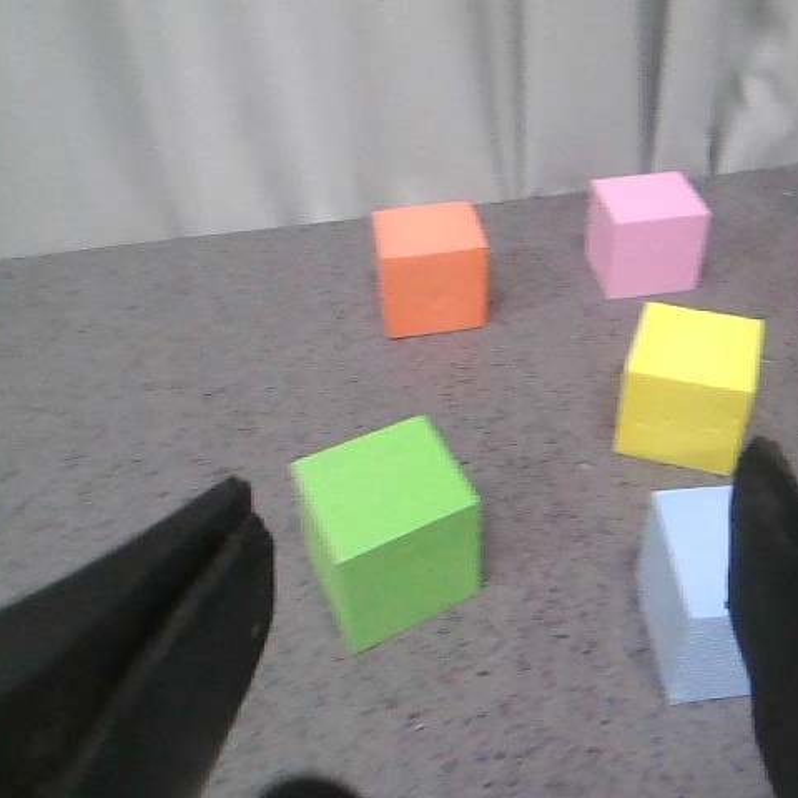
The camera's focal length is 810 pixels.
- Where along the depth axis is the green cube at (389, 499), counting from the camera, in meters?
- 0.332 m
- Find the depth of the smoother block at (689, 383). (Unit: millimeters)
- 395 mm
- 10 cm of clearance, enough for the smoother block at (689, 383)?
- yes
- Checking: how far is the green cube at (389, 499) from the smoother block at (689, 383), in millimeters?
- 156 mm
